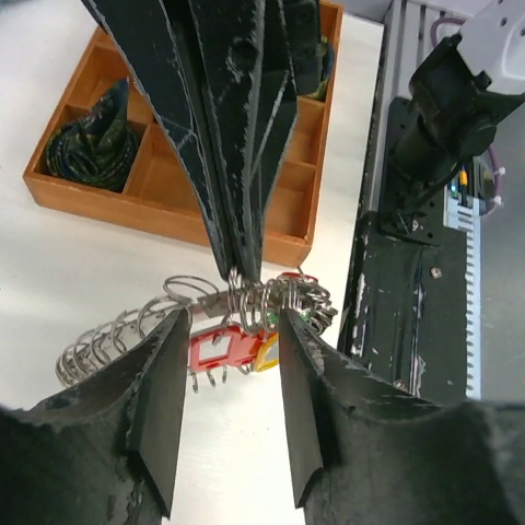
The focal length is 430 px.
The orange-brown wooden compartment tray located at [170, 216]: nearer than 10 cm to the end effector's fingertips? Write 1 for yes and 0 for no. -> 0
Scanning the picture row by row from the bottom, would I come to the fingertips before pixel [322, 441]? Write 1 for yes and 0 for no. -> 0
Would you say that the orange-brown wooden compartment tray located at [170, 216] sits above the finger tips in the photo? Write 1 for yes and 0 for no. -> 1
